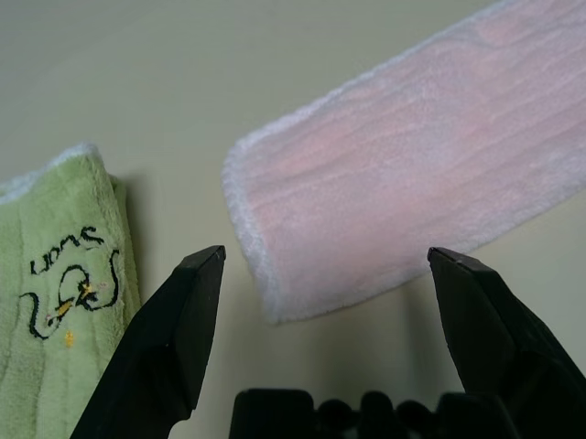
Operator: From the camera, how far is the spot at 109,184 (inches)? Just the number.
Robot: 7.4
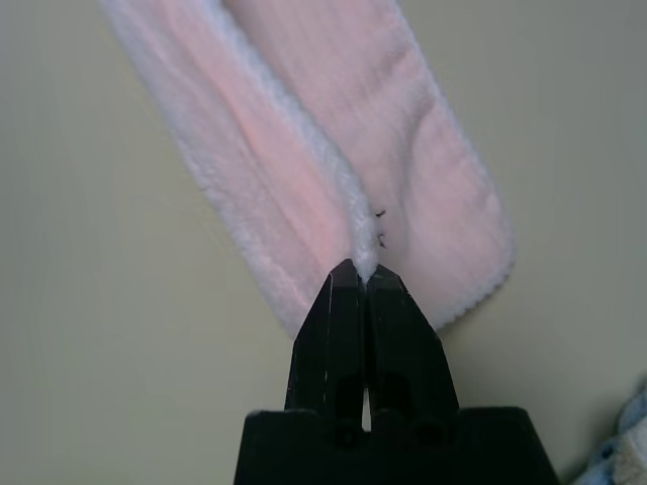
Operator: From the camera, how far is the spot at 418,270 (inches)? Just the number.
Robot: 8.6
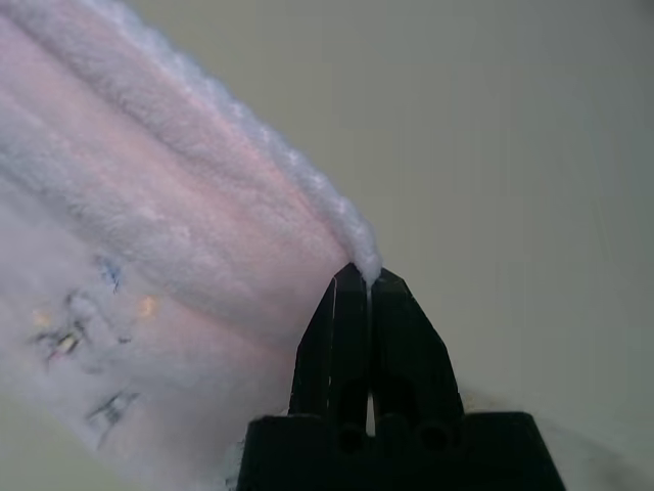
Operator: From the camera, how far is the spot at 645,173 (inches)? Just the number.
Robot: 15.1
